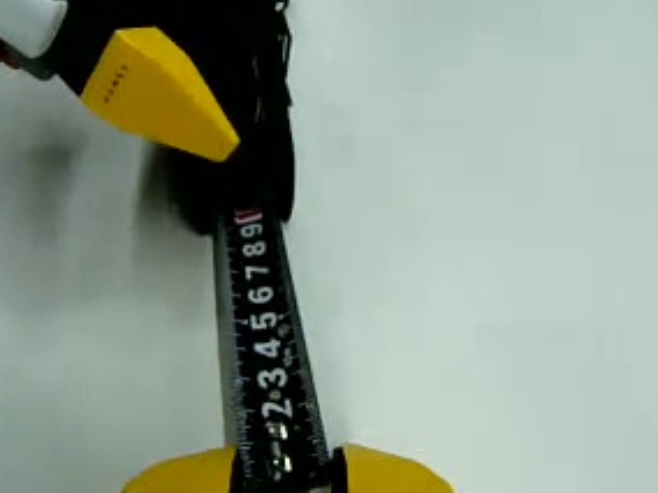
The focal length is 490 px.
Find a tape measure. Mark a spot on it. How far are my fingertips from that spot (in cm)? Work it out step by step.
Where the fingertips would meet: pixel (303, 426), depth ≈ 12.5 cm
Tape measure: pixel (274, 424), depth ≈ 11.6 cm
Ahead = object depth - fingertip depth = 11.6 - 12.5 = -0.9 cm
Right of the fingertips ≈ -0.8 cm
Down from the fingertips ≈ -0.5 cm
Total distance = sqrt(ahead^2 + right^2 + down^2) = sqrt((-0.9)^2 + (-0.8)^2 + (-0.5)^2) = 1.3 cm
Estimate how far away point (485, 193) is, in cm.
19.2
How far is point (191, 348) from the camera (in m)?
0.156
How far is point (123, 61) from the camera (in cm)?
13.8
